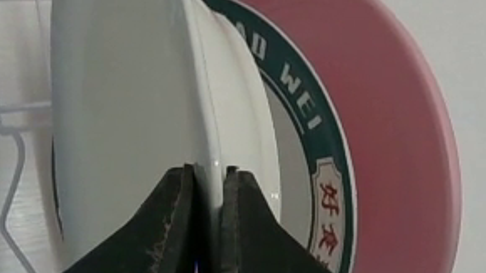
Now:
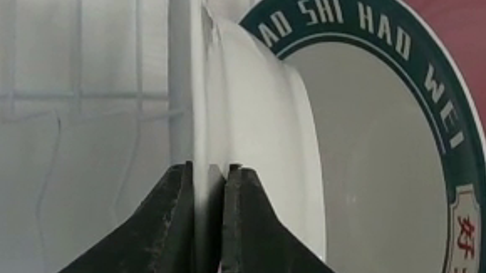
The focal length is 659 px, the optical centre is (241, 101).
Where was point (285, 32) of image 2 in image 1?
hidden
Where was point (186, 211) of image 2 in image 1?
on the gripper
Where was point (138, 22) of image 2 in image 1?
out of view
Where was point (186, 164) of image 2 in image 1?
on the gripper
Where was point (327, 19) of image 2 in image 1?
hidden
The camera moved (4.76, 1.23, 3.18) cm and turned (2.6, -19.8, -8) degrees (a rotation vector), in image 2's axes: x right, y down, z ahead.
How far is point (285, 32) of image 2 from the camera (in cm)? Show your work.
Match in image 1: hidden, so can't triangulate
Estimated depth ≈ 26.7 cm
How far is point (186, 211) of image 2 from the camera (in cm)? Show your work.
Match in image 1: it moves with the camera, so can't triangulate
Estimated depth ≈ 11.6 cm
